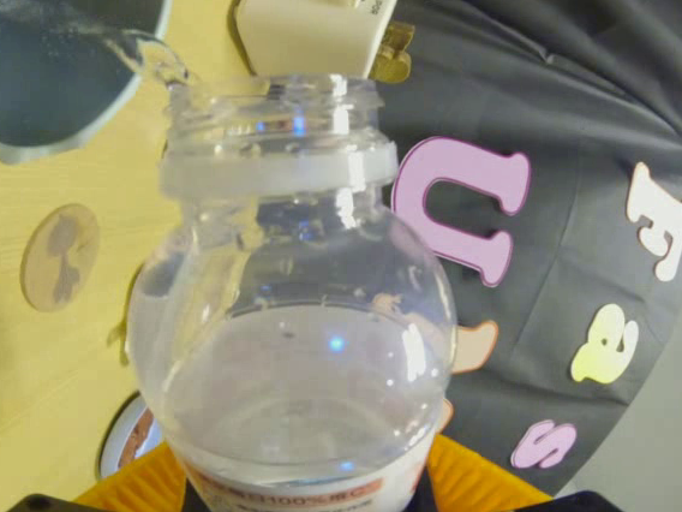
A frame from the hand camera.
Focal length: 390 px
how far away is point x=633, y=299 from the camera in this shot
Roughly 34.8 inches from the viewpoint.
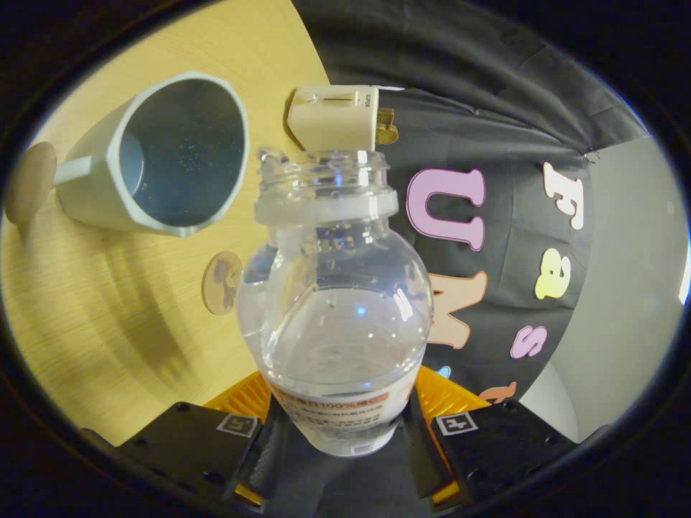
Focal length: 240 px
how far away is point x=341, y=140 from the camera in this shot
Roughly 15.5 inches from the viewpoint.
